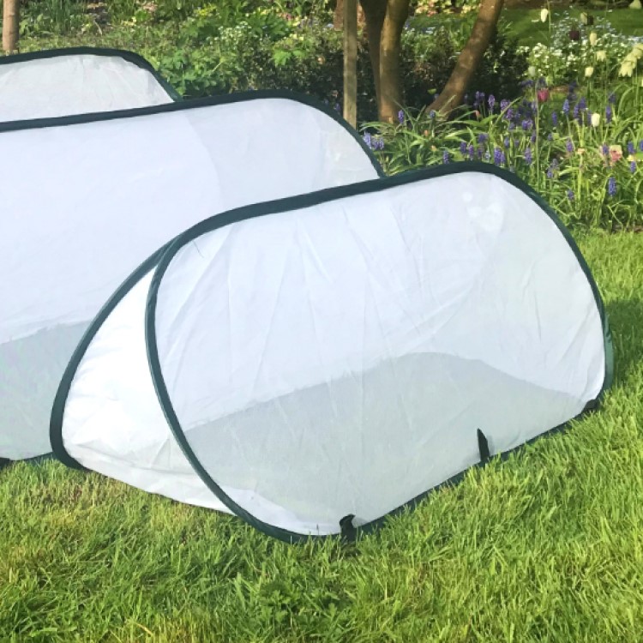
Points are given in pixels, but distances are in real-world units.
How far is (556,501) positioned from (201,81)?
4.96 meters

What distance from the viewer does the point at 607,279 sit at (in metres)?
4.02

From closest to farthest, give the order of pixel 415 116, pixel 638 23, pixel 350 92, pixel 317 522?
pixel 317 522 → pixel 350 92 → pixel 415 116 → pixel 638 23

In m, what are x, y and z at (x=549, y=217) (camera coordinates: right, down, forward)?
(0.69, -0.31, 2.97)

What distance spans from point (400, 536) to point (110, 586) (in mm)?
708

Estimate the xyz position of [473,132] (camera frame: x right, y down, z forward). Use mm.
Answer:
(799, -993, 5160)

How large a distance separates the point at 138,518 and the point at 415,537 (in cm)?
72

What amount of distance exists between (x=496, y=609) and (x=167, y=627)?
0.72 meters

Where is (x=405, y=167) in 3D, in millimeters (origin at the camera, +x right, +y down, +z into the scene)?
(429, -789, 5035)

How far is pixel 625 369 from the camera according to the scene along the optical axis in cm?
324

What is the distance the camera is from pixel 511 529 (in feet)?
7.95

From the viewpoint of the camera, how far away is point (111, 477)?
8.68 feet

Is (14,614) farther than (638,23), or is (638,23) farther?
(638,23)

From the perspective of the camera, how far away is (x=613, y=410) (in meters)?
3.01

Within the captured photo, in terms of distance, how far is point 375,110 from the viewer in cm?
658

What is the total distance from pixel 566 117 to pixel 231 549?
367cm

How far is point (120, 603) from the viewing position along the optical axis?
7.23 ft

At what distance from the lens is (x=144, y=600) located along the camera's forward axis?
87.4 inches

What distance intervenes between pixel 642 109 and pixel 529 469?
3.14 metres

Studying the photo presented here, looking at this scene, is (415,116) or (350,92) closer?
(350,92)

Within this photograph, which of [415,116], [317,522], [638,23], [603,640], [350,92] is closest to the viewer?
[603,640]

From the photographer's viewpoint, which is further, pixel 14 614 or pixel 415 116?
pixel 415 116

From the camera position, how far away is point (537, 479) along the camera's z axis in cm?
263
